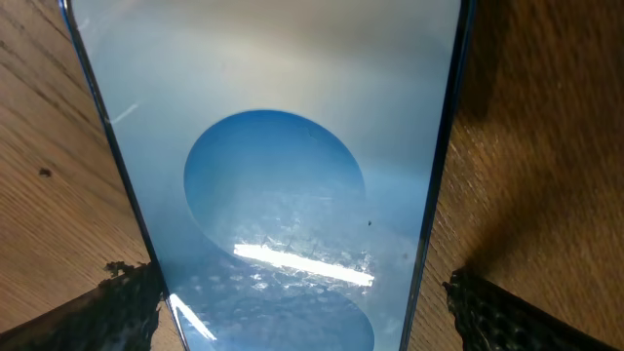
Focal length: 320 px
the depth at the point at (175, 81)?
3 inches

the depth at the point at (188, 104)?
3 inches

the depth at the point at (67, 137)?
3 inches

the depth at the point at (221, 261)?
4 inches

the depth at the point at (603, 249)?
3 inches

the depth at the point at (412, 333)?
4 inches

